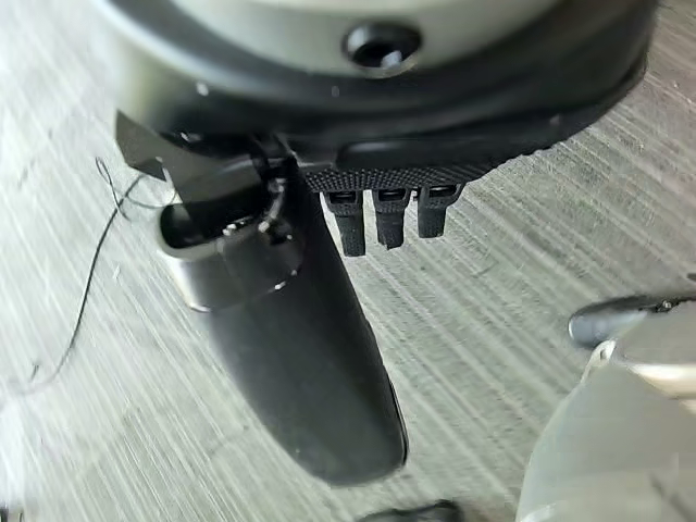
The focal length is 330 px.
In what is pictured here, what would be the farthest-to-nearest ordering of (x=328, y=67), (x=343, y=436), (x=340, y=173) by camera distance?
(x=343, y=436) > (x=340, y=173) > (x=328, y=67)

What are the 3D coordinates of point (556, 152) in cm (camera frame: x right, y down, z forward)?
(34.5, -19.9, 54.5)

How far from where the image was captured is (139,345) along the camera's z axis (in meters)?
0.82

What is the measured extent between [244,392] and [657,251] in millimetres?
638

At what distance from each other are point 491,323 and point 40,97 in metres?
1.48

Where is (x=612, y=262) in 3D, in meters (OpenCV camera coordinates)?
(0.407, -0.016, 0.506)

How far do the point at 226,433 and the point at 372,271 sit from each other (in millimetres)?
475

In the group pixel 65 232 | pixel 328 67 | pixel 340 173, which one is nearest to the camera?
pixel 328 67

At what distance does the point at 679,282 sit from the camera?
1.567ft

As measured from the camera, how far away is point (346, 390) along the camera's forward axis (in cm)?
8.4

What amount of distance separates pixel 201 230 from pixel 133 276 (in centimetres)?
94.0

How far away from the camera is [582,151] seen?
0.53 m

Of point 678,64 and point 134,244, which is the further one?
point 134,244

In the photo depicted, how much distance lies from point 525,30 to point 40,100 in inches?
60.00

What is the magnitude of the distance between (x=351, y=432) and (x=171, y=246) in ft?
0.21

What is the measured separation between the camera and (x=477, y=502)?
1.758 ft

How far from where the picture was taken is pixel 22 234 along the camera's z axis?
1.02 m

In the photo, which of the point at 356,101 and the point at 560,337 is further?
the point at 560,337

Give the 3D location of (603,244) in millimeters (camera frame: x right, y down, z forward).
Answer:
(397, -45, 513)

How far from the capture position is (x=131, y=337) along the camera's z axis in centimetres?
83.2

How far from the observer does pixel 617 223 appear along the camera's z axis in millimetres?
509

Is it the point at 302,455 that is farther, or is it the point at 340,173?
the point at 302,455

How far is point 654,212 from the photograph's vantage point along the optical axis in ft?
1.63
